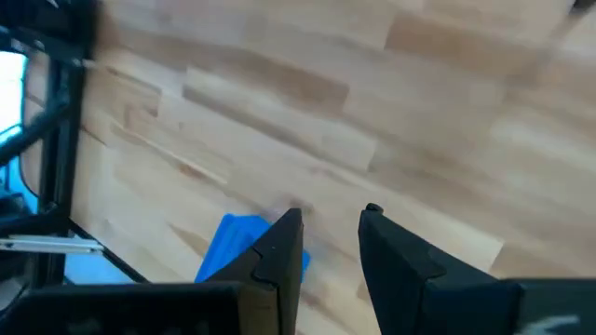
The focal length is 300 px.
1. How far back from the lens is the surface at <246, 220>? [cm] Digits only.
35.3
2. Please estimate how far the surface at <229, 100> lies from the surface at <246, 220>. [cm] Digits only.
15.6
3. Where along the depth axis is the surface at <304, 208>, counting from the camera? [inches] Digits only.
14.3
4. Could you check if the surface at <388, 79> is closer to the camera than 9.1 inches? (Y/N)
N
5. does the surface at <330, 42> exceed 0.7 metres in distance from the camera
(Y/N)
N
